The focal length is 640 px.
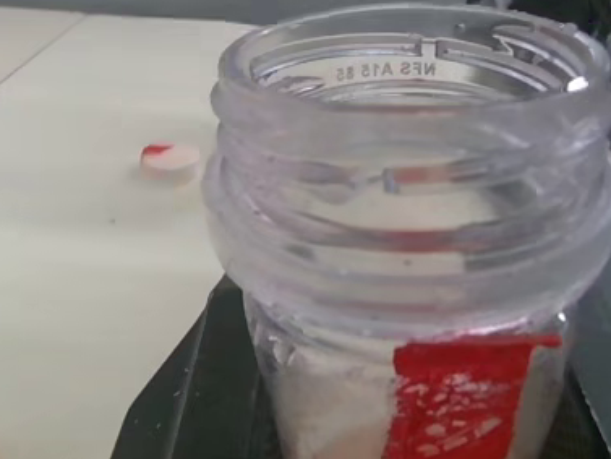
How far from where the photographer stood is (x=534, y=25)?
0.07 metres

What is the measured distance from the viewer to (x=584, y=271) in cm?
5.9

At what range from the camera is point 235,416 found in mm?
61

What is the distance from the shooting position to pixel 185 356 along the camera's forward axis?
68 millimetres

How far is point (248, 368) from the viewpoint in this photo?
6.5 centimetres

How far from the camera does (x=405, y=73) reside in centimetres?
7.2

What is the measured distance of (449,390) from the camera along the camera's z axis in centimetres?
5.6

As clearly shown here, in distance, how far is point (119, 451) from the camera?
61mm
